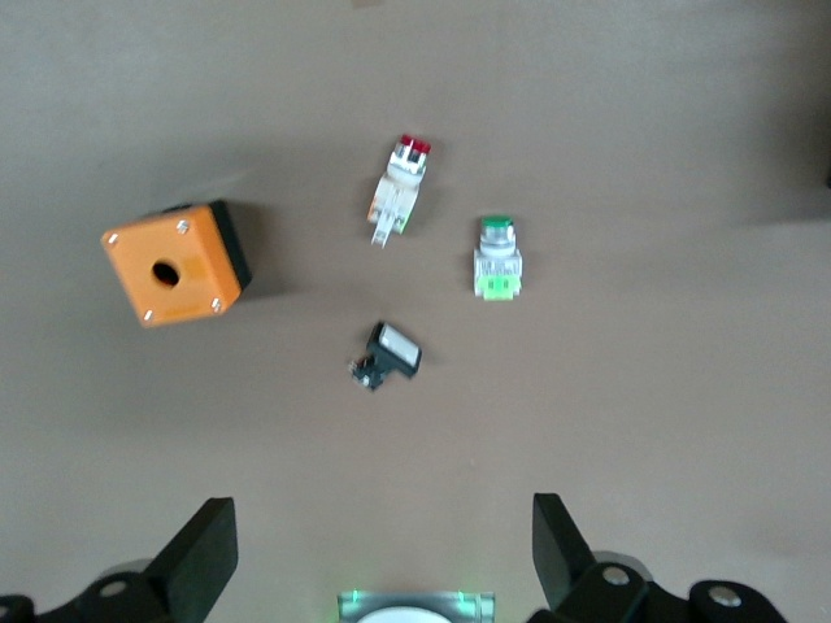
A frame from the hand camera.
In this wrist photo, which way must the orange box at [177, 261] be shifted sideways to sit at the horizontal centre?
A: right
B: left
A
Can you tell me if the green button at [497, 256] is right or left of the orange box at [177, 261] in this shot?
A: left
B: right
B
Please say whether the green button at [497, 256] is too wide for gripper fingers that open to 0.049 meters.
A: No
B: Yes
A
